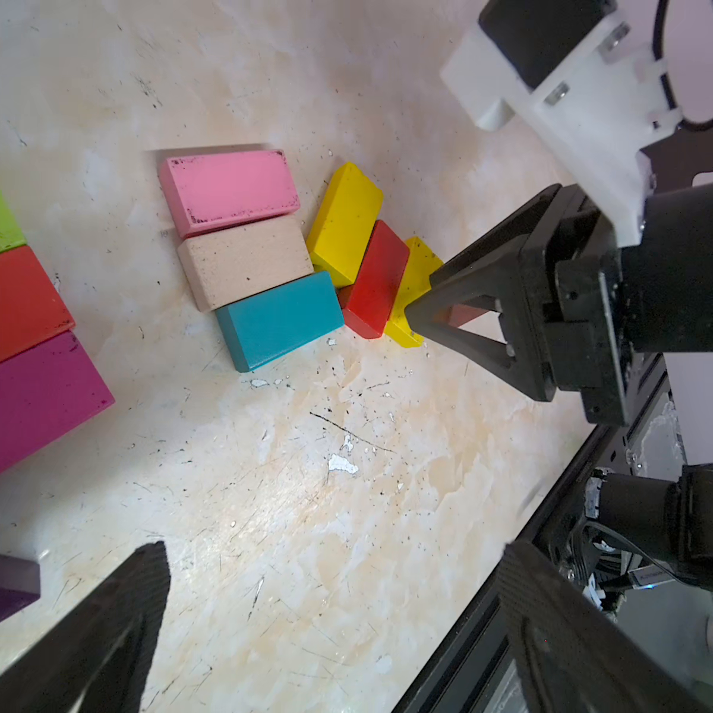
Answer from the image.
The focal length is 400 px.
**Hey, how wide's the yellow block at pixel (350, 206)?**
To fit around the yellow block at pixel (350, 206), the fingers should spread 3 cm.

**How far does the yellow block at pixel (350, 206) lie from the point of view of this shot?**
The yellow block at pixel (350, 206) lies at roughly 22 cm from the camera.

